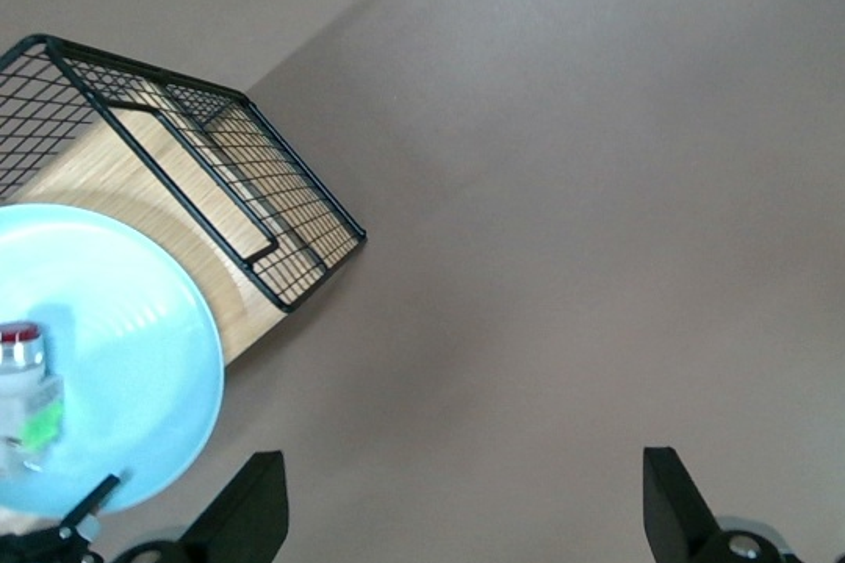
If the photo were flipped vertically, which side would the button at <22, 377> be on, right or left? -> left
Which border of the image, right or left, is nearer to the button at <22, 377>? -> left
